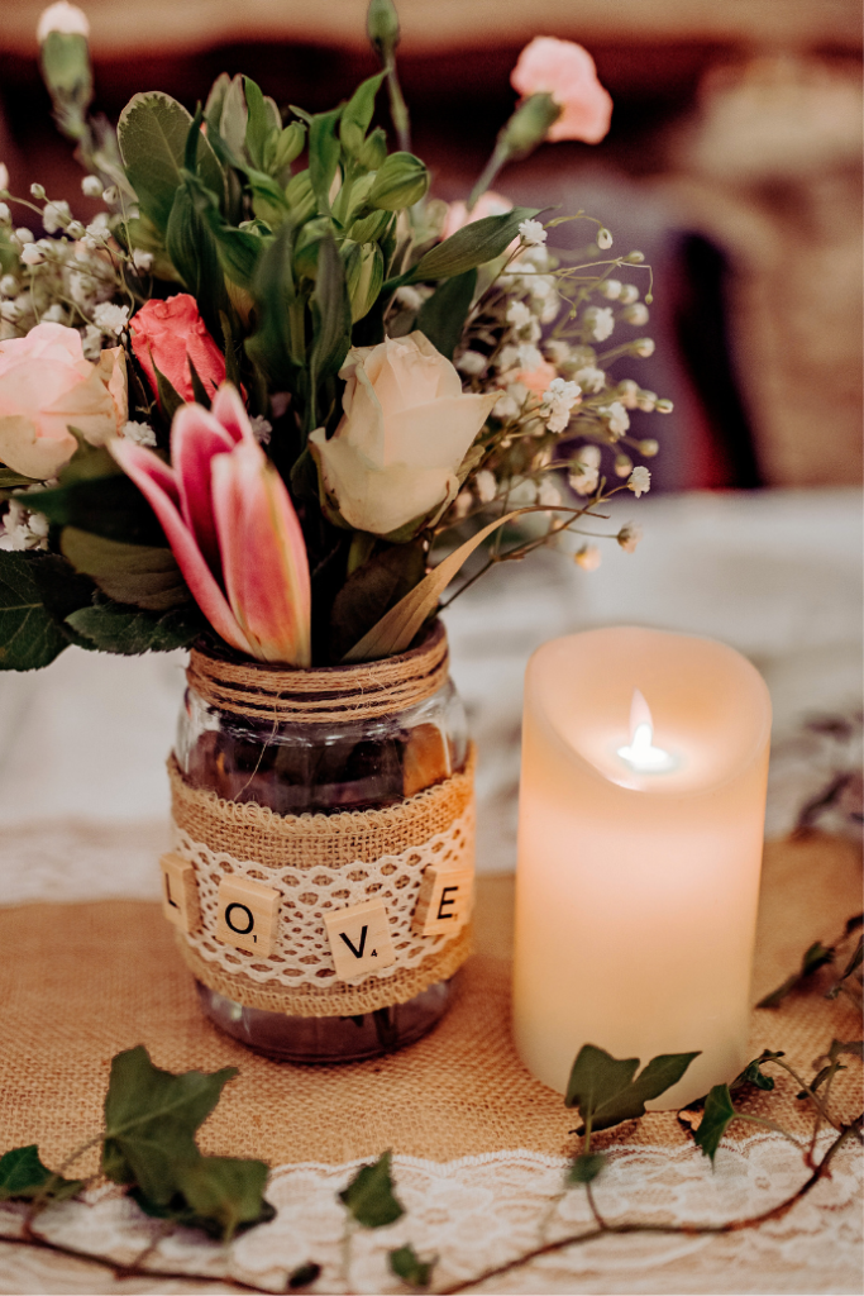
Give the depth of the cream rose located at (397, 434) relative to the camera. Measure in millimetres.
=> 441 mm
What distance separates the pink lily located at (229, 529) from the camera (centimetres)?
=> 43.9 cm
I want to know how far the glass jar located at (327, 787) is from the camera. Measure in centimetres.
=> 51.2 cm
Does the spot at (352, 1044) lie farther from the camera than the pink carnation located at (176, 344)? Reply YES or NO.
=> YES
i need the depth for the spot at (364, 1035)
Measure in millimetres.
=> 549 mm
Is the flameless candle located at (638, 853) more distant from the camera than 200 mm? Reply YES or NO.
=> YES
